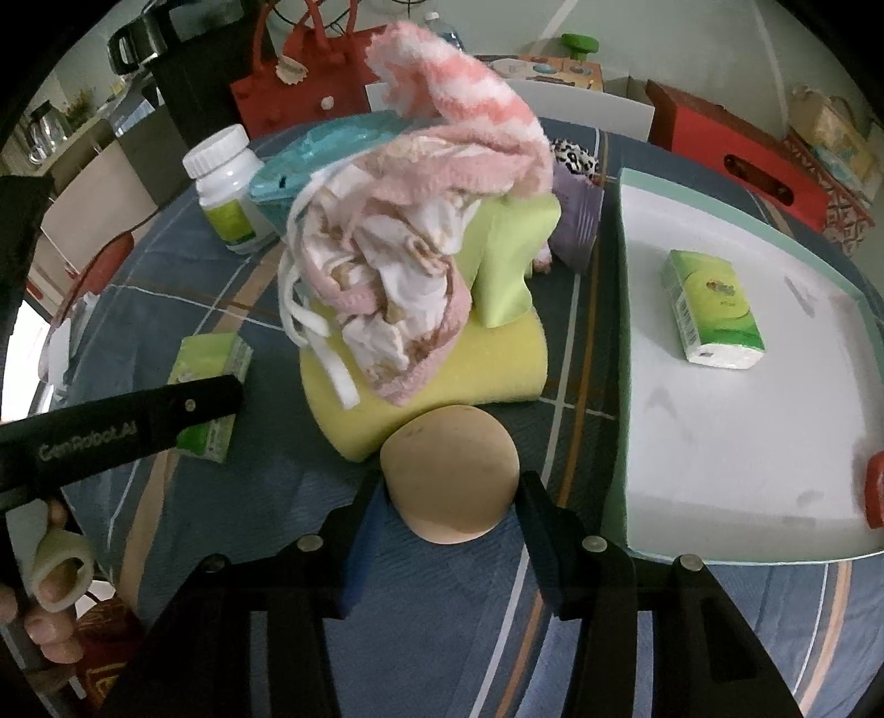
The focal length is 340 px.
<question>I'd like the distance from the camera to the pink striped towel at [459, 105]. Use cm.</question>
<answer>Roughly 8.9 cm from the viewpoint.</answer>
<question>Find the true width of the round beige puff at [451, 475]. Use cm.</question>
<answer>I'd put it at 4.8 cm.</answer>
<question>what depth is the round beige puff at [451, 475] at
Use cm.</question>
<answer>That's 11.4 cm.</answer>
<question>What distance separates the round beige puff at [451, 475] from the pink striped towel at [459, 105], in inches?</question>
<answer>~5.2 in</answer>
